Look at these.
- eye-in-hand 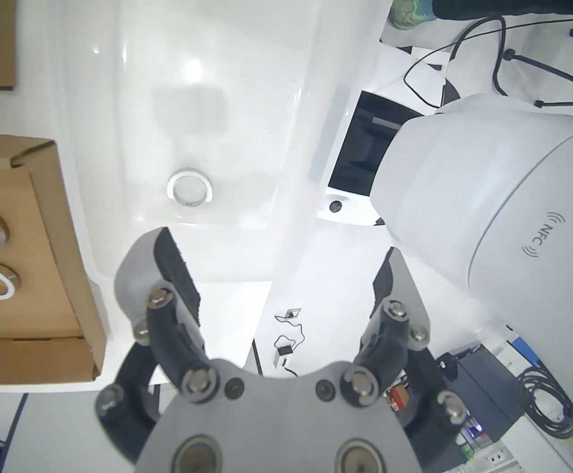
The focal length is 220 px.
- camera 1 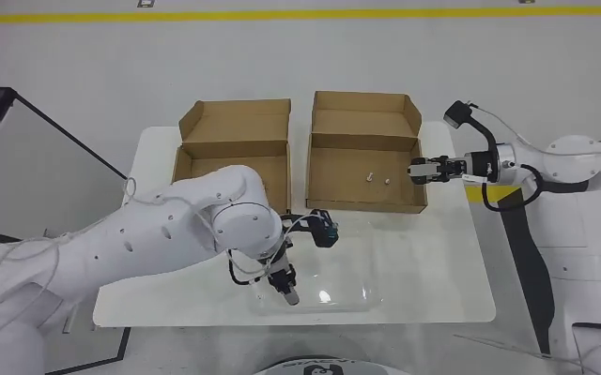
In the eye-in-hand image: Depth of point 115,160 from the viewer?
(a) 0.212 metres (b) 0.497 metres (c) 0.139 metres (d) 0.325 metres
a
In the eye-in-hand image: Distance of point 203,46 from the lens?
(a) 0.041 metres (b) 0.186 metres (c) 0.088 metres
b
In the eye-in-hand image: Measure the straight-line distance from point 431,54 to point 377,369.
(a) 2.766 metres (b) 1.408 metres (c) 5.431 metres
b
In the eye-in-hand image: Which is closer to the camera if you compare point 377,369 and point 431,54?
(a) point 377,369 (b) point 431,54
a
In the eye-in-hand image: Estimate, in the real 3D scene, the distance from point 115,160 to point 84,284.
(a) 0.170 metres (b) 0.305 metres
a
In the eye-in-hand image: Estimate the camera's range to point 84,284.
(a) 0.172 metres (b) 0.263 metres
b
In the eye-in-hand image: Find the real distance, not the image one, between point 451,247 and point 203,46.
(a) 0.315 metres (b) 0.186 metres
a
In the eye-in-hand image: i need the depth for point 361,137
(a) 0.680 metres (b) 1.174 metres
a
